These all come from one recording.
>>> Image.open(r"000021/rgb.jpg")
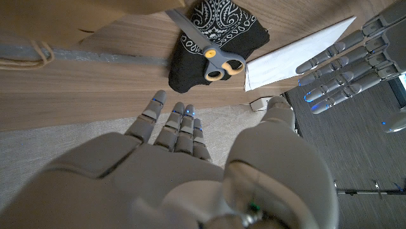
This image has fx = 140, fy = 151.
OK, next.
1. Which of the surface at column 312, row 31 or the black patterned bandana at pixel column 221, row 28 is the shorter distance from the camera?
the black patterned bandana at pixel column 221, row 28
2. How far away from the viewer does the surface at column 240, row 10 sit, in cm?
approx. 16.7 cm
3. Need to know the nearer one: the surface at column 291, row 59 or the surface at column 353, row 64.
the surface at column 353, row 64
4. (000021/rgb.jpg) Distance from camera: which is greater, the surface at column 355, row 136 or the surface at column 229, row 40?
the surface at column 355, row 136
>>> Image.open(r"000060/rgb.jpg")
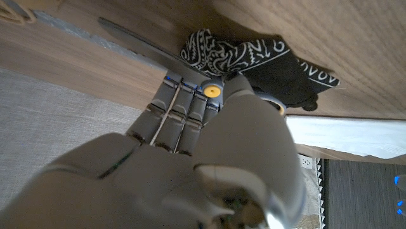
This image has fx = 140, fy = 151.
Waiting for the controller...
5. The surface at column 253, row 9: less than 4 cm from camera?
no
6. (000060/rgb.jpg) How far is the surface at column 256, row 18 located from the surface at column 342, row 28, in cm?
approx. 3.7 cm
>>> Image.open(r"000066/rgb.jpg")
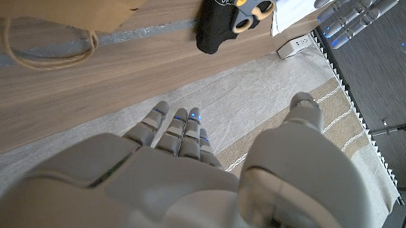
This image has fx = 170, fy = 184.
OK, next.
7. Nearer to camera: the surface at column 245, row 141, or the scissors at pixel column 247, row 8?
the scissors at pixel column 247, row 8
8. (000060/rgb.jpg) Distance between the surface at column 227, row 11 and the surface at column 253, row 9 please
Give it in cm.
approx. 1.1 cm
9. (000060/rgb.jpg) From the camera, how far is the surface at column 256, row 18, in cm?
approx. 6.1 cm
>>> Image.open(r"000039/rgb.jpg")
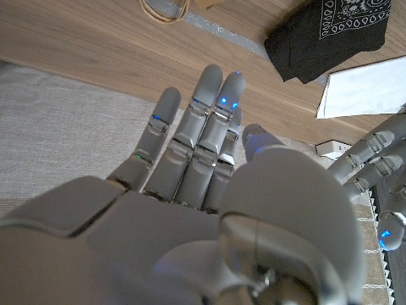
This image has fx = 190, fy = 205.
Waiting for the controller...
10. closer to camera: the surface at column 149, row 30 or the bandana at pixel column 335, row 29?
the bandana at pixel column 335, row 29
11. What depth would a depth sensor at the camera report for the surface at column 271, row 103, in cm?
approx. 50.8 cm
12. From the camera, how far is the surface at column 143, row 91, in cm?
approx. 48.6 cm
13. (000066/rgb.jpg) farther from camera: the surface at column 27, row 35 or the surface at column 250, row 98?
the surface at column 250, row 98
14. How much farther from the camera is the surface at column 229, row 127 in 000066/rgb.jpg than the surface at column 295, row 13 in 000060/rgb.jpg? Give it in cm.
47.8 cm
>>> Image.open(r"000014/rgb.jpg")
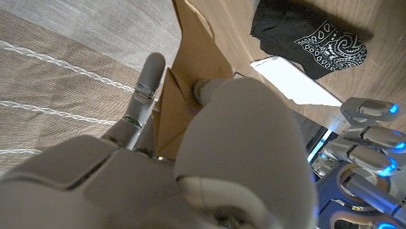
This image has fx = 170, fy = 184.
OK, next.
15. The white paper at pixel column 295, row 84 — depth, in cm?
approx. 50.4 cm
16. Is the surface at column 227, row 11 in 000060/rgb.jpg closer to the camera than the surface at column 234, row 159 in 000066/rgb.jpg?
yes
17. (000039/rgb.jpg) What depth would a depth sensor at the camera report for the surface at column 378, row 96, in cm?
approx. 44.2 cm
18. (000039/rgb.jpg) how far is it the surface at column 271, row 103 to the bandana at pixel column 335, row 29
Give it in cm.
approx. 23.2 cm
